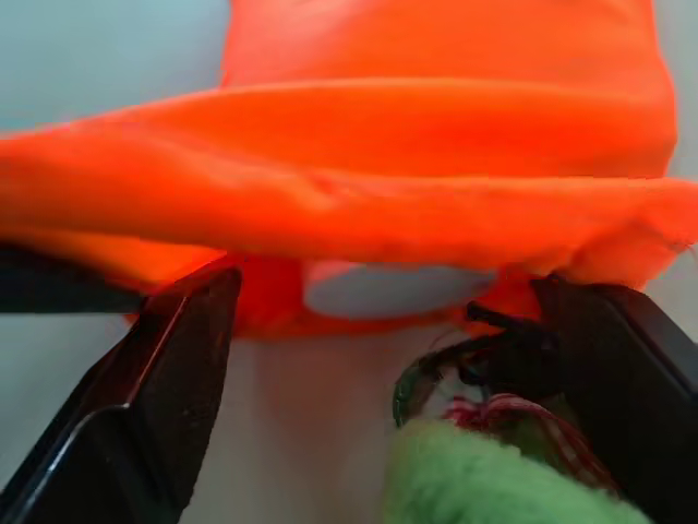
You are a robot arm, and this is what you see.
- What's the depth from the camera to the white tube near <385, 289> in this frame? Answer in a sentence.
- The camera's distance to the white tube near <385, 289> comes out to 8.8 centimeters.
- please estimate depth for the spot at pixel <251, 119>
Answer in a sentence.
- The spot at pixel <251, 119> appears at a camera distance of 7.5 centimeters.
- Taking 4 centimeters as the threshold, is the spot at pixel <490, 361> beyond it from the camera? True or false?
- True.
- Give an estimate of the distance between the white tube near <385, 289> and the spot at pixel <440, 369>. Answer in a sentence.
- Going straight from the white tube near <385, 289> to the spot at pixel <440, 369> covers 2.3 centimeters.
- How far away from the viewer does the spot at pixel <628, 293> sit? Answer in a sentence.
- The camera depth at the spot at pixel <628, 293> is 7.2 centimeters.
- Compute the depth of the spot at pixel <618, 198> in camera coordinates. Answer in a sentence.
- From the viewpoint of this photo, the spot at pixel <618, 198> is 6.8 centimeters away.
